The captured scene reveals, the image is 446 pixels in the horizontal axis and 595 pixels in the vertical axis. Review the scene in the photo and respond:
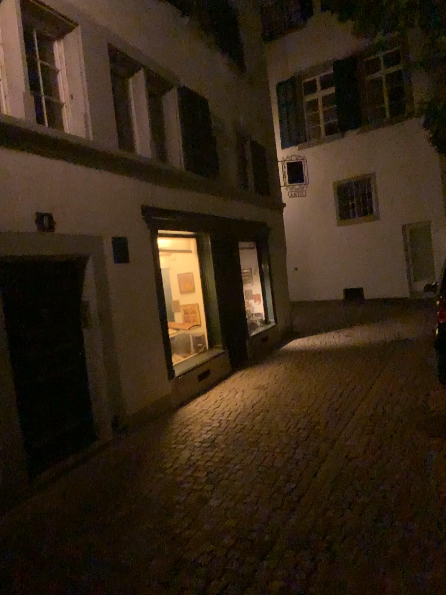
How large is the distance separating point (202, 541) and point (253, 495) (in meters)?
0.66

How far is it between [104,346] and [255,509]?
92.5 inches

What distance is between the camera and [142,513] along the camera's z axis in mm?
3418

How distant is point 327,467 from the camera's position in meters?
3.88

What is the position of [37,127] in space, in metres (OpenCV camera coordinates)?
(-1.59, -1.40, 4.25)

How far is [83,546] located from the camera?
10.0ft

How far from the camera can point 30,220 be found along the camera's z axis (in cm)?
412

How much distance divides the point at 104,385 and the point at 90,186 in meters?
2.01

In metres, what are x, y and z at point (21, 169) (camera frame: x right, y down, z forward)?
(-1.65, -0.99, 4.05)

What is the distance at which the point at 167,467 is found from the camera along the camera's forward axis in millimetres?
4184

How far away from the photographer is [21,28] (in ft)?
14.5

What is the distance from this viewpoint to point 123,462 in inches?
172

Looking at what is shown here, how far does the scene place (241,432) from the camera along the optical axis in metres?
4.83

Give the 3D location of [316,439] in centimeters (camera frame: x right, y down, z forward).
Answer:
(86, 135, 450)

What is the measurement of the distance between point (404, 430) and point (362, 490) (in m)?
1.22

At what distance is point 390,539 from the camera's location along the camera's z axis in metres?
2.80
